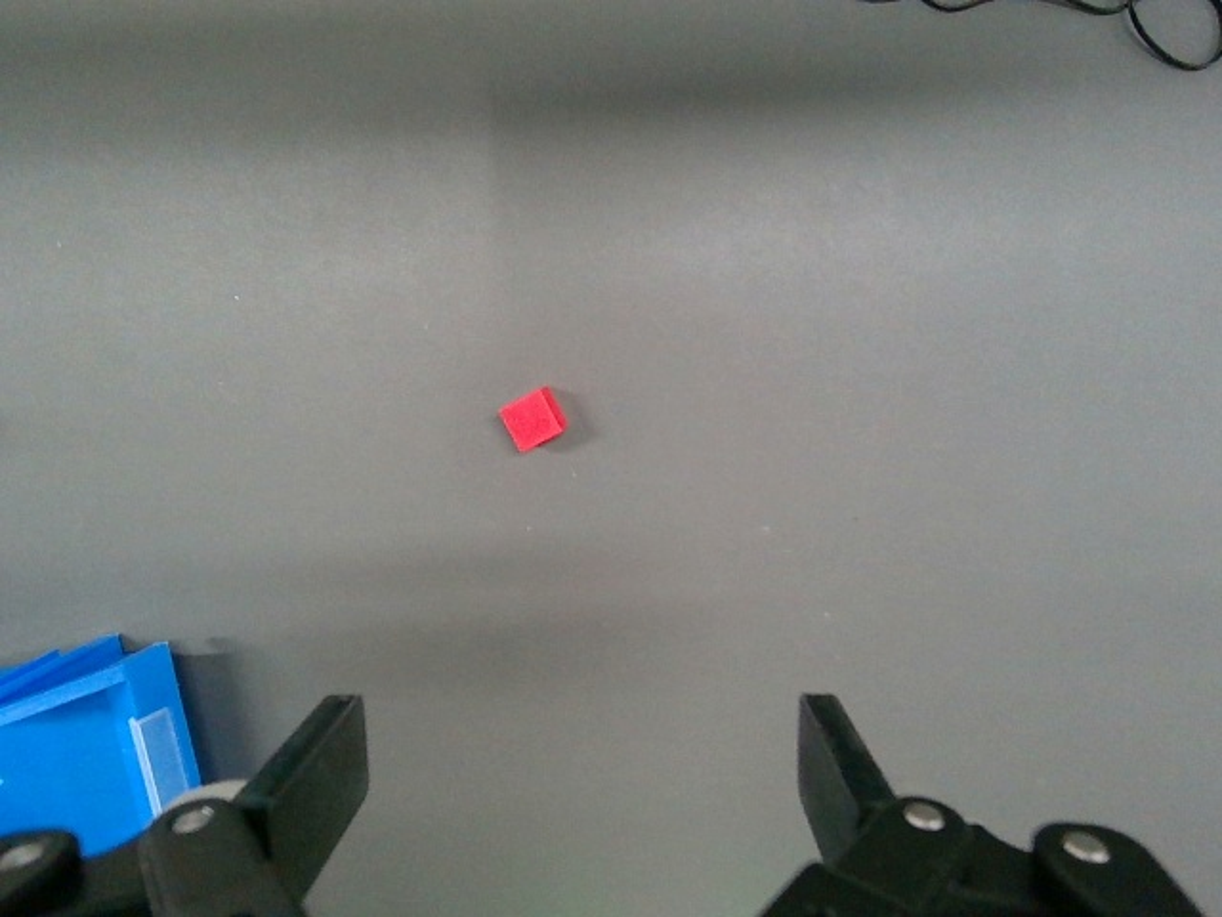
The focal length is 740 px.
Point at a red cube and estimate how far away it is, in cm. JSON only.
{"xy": [531, 419], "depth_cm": 56.8}
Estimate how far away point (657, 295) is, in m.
0.564
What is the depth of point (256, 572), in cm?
61.7
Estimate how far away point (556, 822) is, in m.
0.640
